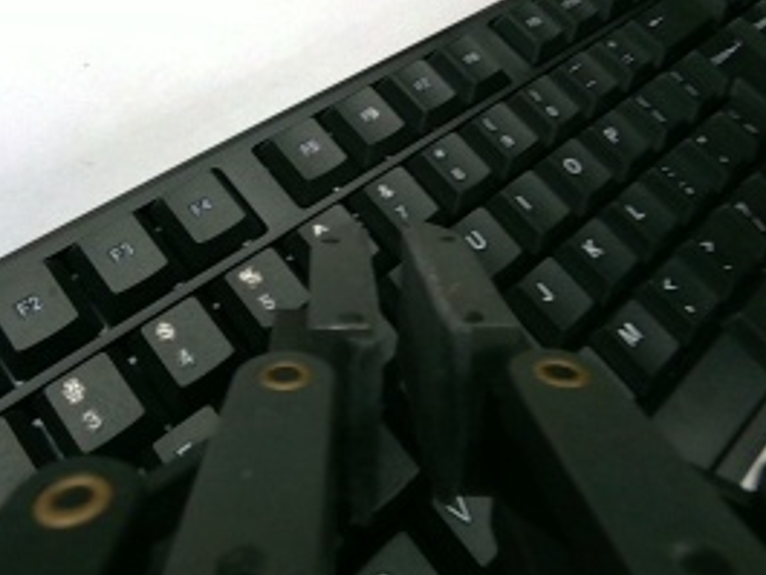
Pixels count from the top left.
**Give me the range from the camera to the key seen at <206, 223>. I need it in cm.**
It's 12.9 cm away.

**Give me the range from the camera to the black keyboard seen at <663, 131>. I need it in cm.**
It's 17.2 cm away.

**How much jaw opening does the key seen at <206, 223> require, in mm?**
Roughly 16 mm.

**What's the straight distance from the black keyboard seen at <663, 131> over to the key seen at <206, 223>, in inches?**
~5.0 in

